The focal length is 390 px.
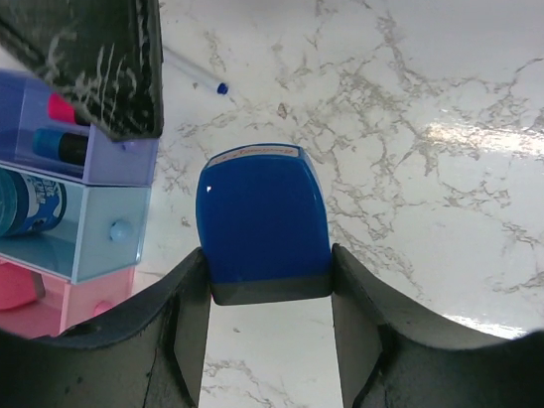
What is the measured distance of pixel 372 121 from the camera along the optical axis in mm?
289

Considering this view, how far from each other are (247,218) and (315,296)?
3.7 cm

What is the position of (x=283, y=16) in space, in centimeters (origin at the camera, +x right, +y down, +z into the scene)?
(0.9, -14.8, 30.6)

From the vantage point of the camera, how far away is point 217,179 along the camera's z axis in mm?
121

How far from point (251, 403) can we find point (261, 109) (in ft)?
0.816

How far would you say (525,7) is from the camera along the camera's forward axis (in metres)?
0.254

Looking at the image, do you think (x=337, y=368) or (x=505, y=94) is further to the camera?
(x=337, y=368)

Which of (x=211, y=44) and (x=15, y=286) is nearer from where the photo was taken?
(x=211, y=44)

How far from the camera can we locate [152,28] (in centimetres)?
7.8

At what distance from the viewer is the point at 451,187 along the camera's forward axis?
0.274 metres

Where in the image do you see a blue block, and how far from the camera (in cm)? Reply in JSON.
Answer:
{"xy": [263, 210], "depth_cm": 12.3}

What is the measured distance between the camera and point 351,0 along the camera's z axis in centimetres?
28.9

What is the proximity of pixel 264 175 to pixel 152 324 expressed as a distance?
5.7 cm

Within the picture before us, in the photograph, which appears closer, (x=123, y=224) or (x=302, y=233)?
(x=302, y=233)

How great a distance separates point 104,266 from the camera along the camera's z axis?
31.7 cm

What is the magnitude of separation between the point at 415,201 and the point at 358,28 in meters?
0.135

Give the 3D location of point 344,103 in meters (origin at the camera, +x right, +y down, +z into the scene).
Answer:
(0.055, -0.076, 0.295)

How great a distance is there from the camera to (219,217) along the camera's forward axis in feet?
0.409
